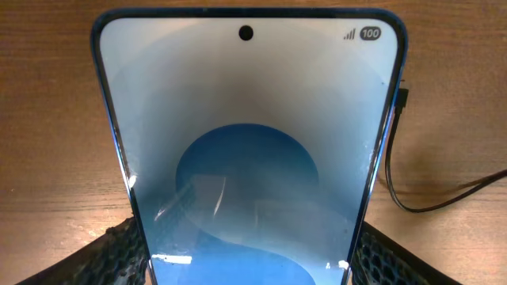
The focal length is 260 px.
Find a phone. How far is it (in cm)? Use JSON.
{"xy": [249, 91], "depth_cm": 6.6}
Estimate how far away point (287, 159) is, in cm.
7.4
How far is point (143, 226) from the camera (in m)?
0.09
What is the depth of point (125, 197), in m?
0.30
